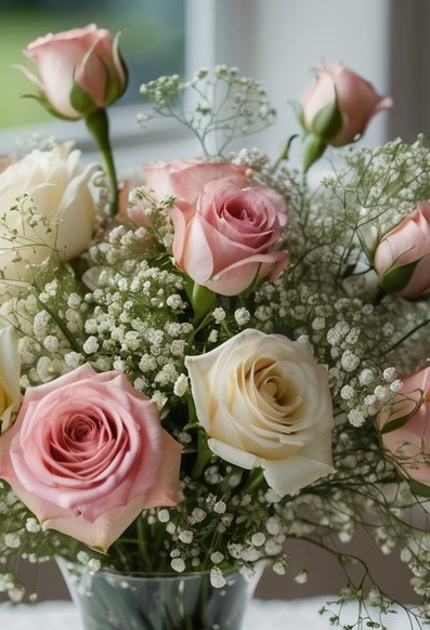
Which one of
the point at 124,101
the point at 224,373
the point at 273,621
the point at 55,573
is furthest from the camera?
the point at 124,101

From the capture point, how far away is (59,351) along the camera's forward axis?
0.85 metres

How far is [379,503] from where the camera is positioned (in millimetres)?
903

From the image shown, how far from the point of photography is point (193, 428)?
0.86m

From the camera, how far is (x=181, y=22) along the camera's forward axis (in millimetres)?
2744

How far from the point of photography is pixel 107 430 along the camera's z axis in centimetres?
75

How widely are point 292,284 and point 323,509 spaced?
6.2 inches

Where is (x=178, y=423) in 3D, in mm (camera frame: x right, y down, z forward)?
(-22, 64, 857)

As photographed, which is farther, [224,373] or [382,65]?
[382,65]

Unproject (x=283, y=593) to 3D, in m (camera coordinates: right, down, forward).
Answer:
(0.11, 0.45, 2.36)

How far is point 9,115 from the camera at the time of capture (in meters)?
12.3

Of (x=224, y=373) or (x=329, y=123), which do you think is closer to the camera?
(x=224, y=373)

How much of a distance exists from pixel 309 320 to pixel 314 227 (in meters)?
0.08

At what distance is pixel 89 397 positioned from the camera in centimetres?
76

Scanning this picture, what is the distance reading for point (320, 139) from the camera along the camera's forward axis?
0.99 meters

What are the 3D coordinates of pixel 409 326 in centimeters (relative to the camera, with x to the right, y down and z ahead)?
(13, 1, 100)

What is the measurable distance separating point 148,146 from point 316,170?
368 millimetres

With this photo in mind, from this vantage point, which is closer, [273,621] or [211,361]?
[211,361]

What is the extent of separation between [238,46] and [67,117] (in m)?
1.49

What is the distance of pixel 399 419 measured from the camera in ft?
2.73

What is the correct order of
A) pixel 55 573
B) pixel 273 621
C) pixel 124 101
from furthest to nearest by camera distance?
1. pixel 124 101
2. pixel 55 573
3. pixel 273 621

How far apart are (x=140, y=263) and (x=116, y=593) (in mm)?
222

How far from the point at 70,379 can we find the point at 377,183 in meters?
0.25
